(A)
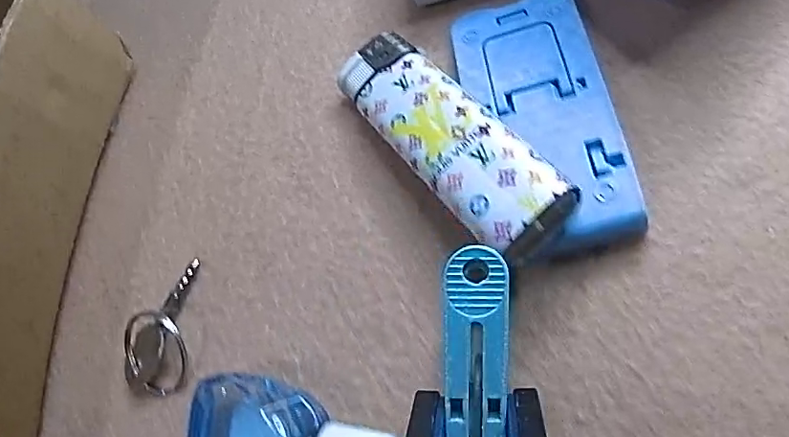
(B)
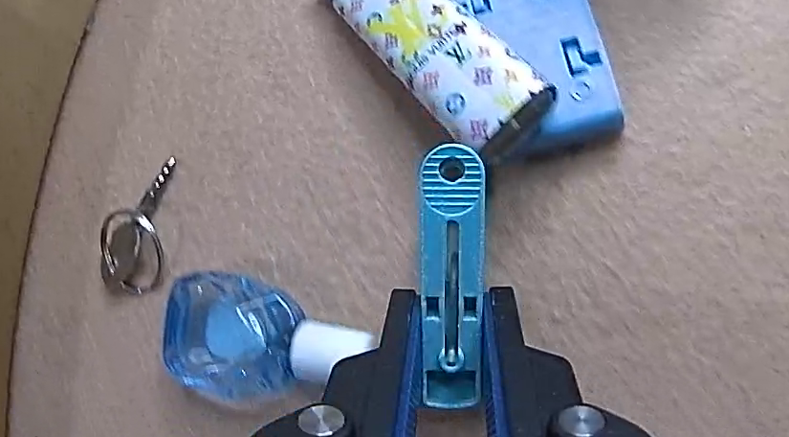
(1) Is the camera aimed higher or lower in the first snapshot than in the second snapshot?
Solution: higher
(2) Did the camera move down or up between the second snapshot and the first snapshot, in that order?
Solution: up
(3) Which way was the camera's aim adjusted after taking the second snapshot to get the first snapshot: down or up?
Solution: up
